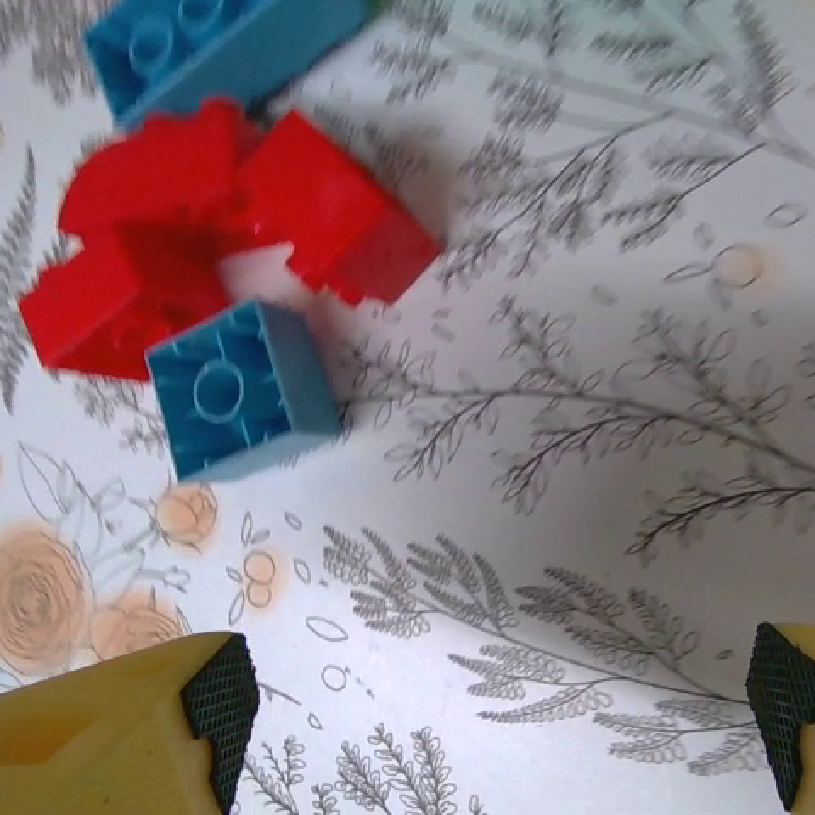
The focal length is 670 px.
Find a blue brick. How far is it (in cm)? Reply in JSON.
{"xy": [245, 399], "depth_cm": 14.2}
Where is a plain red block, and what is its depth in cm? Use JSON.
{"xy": [136, 287], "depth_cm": 14.2}
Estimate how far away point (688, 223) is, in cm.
14.0
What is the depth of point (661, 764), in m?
0.13
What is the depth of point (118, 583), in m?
0.17
